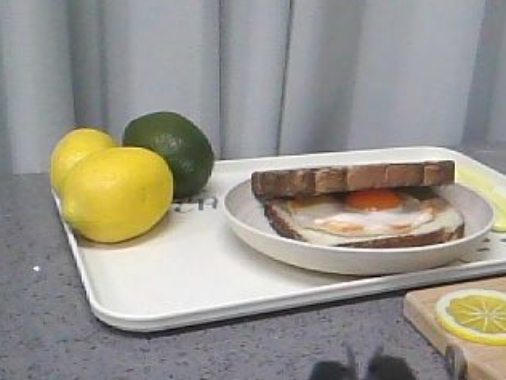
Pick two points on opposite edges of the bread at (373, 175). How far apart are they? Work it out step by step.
True size ≈ 14.8 cm
Edge pixels: (251, 186), (454, 169)
Size in the image = √((454 - 251)² + (186 - 169)²) = 204 px
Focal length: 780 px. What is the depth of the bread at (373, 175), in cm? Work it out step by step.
Depth = focal length · true size / size in the image = 780 · 14.8 / 204 = 56.6 cm
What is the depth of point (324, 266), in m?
0.500
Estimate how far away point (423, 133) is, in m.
0.877
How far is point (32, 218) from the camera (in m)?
0.585
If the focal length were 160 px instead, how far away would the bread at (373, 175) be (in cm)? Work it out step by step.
Depth = focal length · true size / size in the image = 160 · 14.8 / 204 = 11.6 cm
